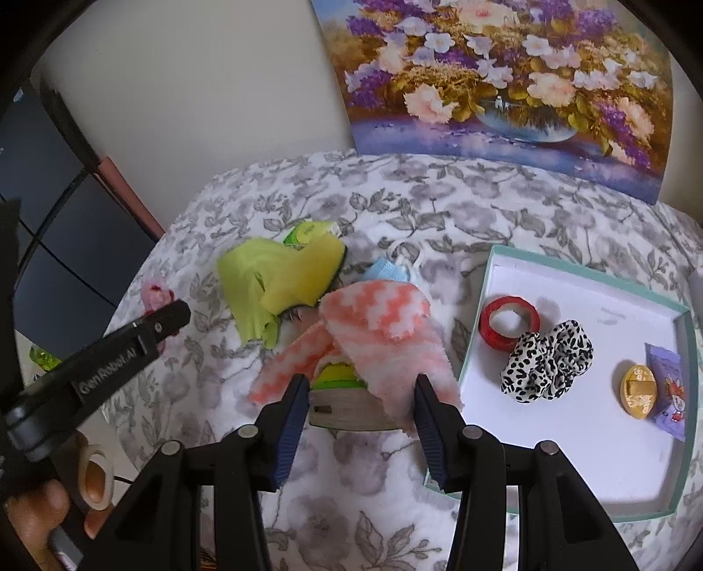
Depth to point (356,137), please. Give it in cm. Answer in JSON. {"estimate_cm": 43.6}
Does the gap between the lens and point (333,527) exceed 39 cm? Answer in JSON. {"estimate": false}
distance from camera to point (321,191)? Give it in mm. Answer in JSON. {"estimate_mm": 430}
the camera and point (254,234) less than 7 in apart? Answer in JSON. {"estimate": false}
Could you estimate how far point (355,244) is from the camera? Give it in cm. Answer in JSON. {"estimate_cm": 33.4}
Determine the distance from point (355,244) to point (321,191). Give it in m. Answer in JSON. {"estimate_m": 0.164}
